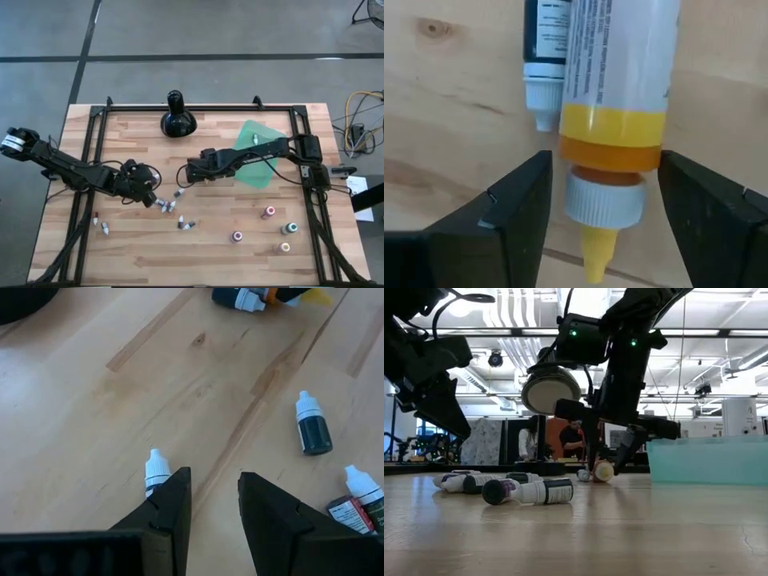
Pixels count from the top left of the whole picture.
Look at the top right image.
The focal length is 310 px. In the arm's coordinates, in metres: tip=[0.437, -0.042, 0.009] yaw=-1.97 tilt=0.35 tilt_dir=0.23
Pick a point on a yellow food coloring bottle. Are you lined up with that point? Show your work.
Yellow food coloring bottle: pixel (622, 58)
Going straight down, the gripper lands at: (611, 167)
Error right in the picture ≈ 0.005 m
Error up in the picture ≈ 0.036 m
Picture right, in the arm's axes = (cos(yaw), sin(yaw)) = (cos(-1.97), sin(-1.97)) = (-0.389, -0.921)
Picture up, in the arm's axes = (-sin(yaw), cos(yaw)) = (0.921, -0.389)
Move = error right · picture right + error up · picture up = 0.005 · (-0.389, -0.921) + 0.036 · (0.921, -0.389) = (0.031, -0.019) m
New position = tip + move = (0.437, -0.042) + (0.031, -0.019) = (0.468, -0.061) m
Length of the move = √(0.031² + (-0.019)²) = 0.036 m
Lined up (within 0.02 m)? 0.036 ≥ 0.02, so no
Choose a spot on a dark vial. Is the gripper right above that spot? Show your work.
Dark vial: pixel (546, 39)
Going straight down, the gripper lands at: (611, 167)
Error right in the picture ≈ -0.022 m
Error up in the picture ≈ 0.044 m
Picture right, in the arm's axes = (cos(yaw), sin(yaw)) = (cos(-1.97), sin(-1.97)) = (-0.389, -0.921)
Picture up, in the arm's axes = (-sin(yaw), cos(yaw)) = (0.921, -0.389)
Move = error right · picture right + error up · picture up = -0.022 · (-0.389, -0.921) + 0.044 · (0.921, -0.389) = (0.049, 0.003) m
New position = tip + move = (0.437, -0.042) + (0.049, 0.003) = (0.486, -0.039) m
Length of the move = √(0.049² + 0.003²) = 0.049 m
Lined up (within 0.02 m)? 0.049 ≥ 0.02, so no
